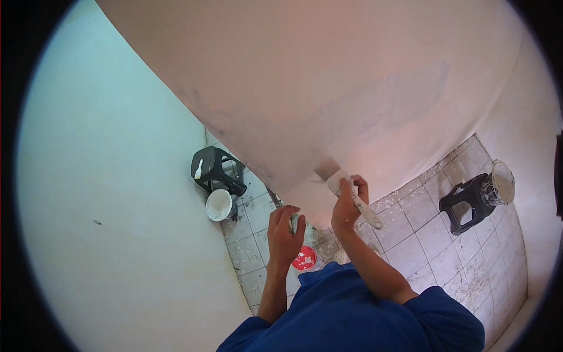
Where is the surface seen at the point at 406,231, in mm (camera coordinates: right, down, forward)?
(906, 457, 1194)

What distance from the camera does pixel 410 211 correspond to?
4.112ft

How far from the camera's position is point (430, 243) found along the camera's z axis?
1.089 m

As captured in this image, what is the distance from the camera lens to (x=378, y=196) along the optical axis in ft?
4.325

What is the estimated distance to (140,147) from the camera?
2.993 ft

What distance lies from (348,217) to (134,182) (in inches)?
52.94

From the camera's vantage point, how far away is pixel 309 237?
1.359 meters

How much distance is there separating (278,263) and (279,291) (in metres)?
0.081

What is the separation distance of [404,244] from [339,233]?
1205mm

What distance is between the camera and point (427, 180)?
1308 mm

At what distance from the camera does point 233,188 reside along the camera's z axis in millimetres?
1579

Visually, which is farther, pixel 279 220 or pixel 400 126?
pixel 400 126

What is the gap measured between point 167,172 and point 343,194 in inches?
56.36

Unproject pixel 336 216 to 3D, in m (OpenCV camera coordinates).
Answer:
(0.088, 0.086, 0.356)

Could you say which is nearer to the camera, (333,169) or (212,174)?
(333,169)

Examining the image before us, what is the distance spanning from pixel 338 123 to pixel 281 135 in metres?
0.120

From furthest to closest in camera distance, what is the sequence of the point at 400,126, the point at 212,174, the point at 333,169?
1. the point at 212,174
2. the point at 400,126
3. the point at 333,169

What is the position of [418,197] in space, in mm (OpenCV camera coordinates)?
(1081, 200, 1278)

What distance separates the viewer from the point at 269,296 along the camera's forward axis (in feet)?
1.113

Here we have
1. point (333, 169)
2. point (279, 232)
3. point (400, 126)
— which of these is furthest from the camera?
point (400, 126)

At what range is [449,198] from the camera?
1.057 m

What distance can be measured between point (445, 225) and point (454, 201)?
22.2cm
